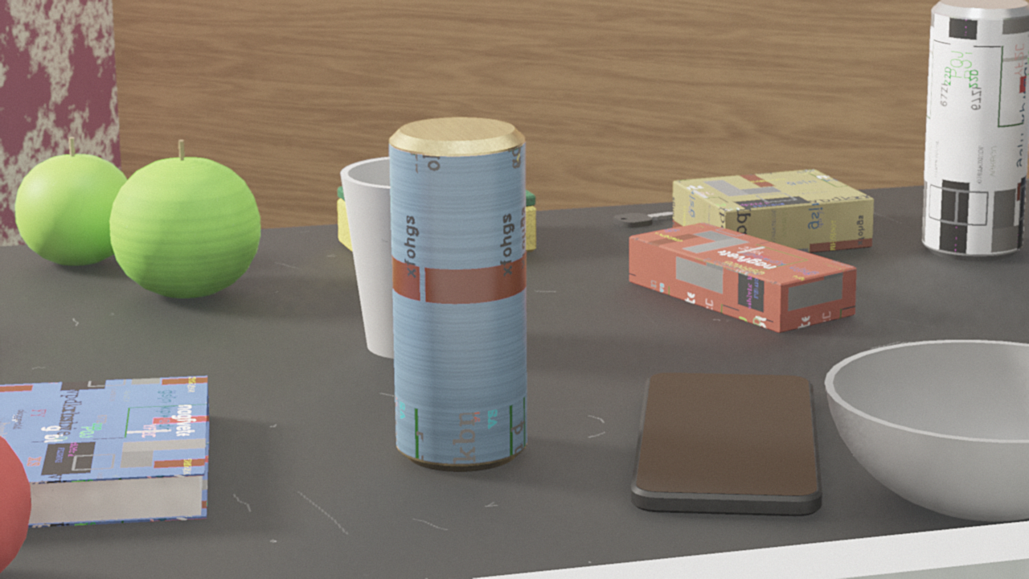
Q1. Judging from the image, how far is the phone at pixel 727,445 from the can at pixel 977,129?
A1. Roughly 346 millimeters.

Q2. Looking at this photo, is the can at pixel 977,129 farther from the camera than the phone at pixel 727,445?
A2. Yes

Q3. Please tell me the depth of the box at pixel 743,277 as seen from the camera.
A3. 1091 millimeters, roughly.

